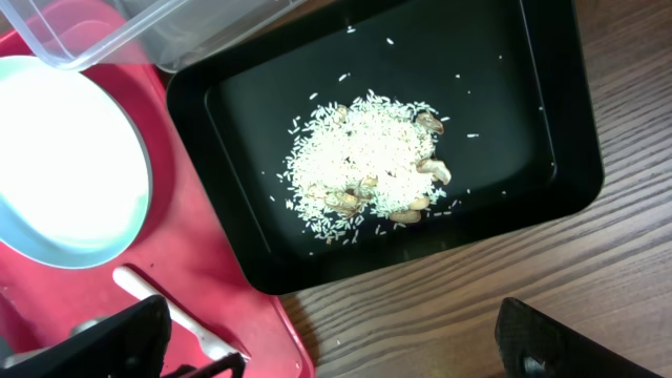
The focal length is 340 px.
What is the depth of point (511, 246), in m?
0.286
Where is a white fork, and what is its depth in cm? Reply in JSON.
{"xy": [211, 345], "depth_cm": 33.9}
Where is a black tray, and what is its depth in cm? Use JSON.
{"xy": [238, 95], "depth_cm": 27.3}
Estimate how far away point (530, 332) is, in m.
0.079
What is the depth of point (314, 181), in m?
0.284
